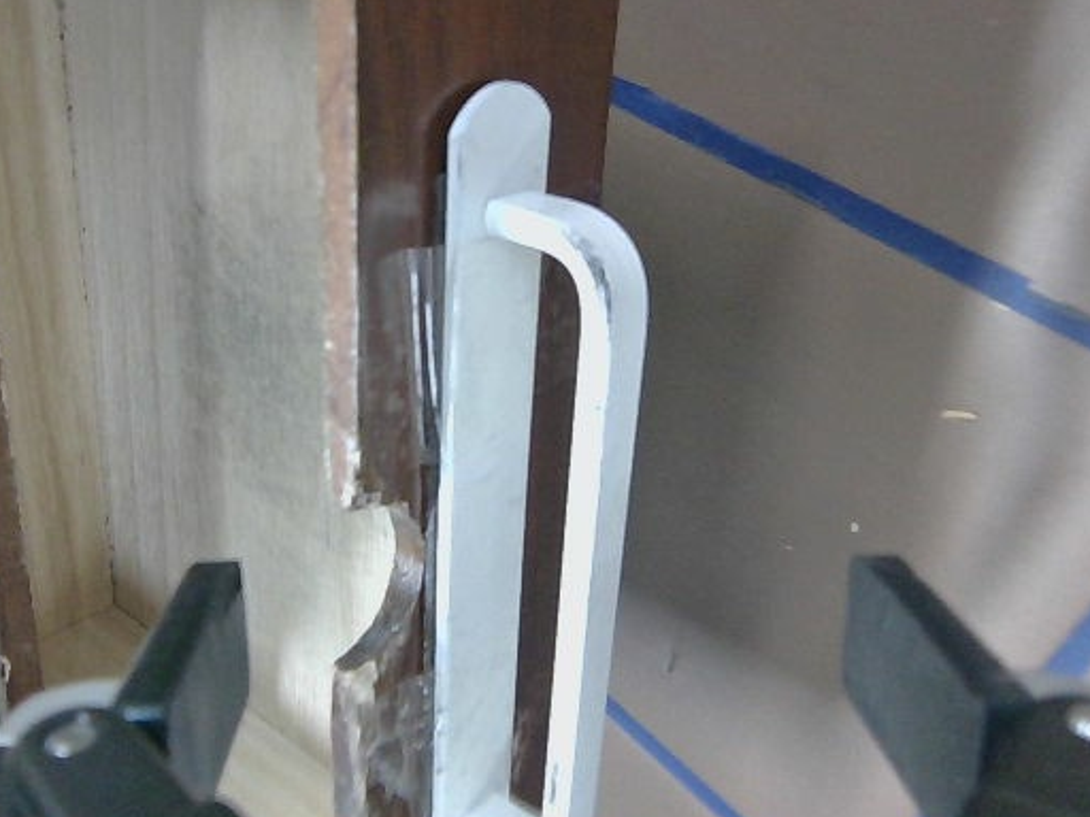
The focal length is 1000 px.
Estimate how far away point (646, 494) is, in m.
0.383
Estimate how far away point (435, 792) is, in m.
0.233
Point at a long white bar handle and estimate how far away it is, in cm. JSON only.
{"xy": [503, 222], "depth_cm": 18.6}
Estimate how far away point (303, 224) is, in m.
0.287
